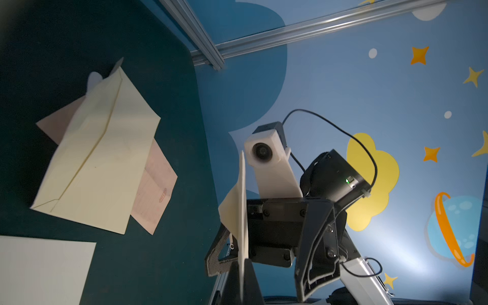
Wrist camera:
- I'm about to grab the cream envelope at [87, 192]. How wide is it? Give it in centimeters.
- 11.6 centimeters
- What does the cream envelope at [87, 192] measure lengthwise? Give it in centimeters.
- 21.7 centimeters
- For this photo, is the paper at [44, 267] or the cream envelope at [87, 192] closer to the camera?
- the paper
